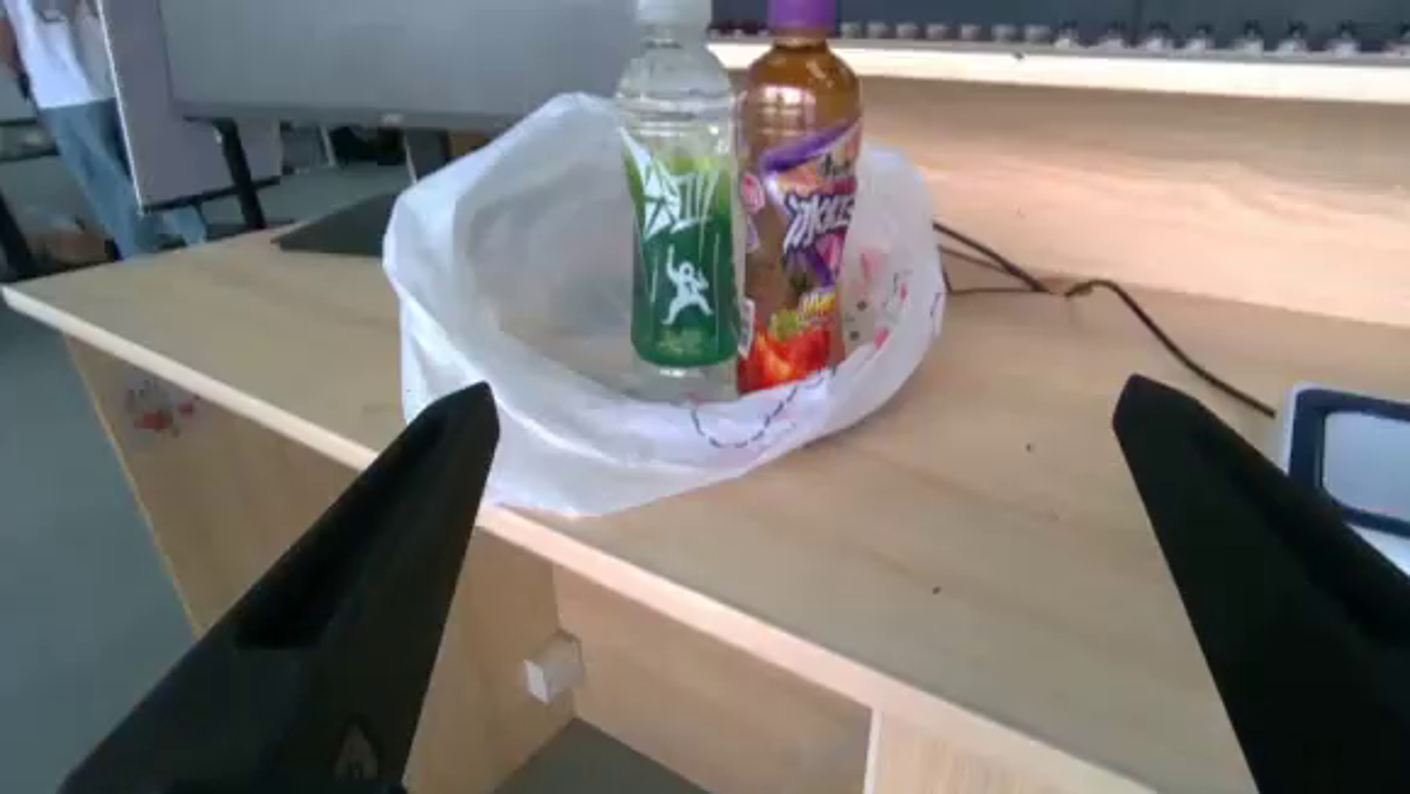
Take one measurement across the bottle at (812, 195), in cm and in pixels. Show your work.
Real size: about 5.7 cm
Edges: (740, 195), (852, 196)
Size in the image = sqrt((852 - 740)^2 + (196 - 195)^2) = 112 px
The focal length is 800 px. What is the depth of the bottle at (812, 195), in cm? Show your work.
Distance = focal length * real size / size in the image = 800 * 5.7 / 112 = 40.7 cm
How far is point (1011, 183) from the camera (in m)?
0.702
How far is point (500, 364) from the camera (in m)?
0.440
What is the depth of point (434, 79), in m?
0.753
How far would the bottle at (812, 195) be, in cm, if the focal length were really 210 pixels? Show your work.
Distance = focal length * real size / size in the image = 210 * 5.7 / 112 = 10.7 cm
